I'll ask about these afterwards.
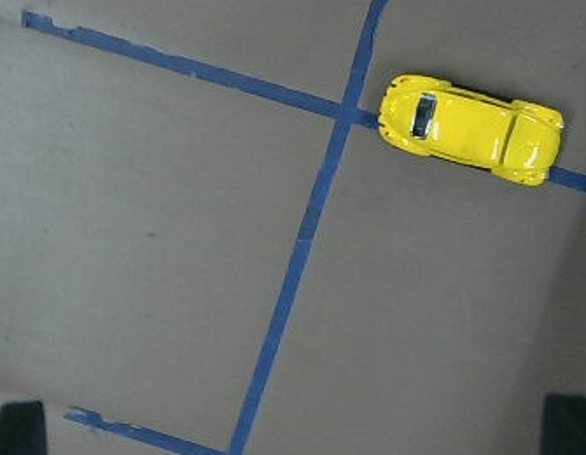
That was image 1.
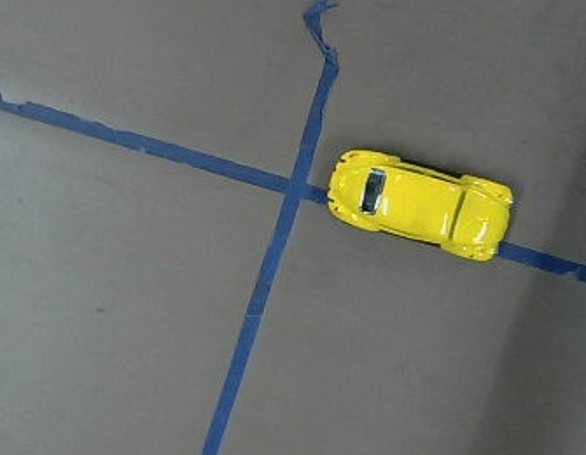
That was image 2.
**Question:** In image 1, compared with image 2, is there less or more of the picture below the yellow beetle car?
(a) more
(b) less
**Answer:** a

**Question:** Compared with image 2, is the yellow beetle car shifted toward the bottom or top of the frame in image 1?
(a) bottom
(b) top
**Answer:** b

